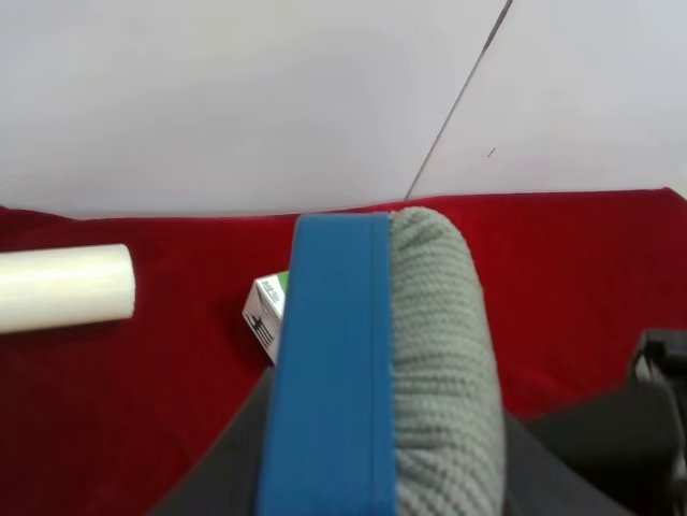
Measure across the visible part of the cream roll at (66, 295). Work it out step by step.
Actual size ~ 4.8 cm
Opposite edges: (63, 249), (69, 325)
Apparent size = sqrt((69 - 63)**2 + (325 - 249)**2) = 76 px
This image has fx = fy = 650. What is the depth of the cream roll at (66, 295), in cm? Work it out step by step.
Distance from the camera = focal length * actual size / apparent size = 650 * 4.8 / 76 = 41.1 cm
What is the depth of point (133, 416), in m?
0.398
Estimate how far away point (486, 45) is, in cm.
56.0
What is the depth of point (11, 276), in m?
0.386
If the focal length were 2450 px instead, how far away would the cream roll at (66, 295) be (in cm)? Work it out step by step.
Distance from the camera = focal length * actual size / apparent size = 2450 * 4.8 / 76 = 154.7 cm
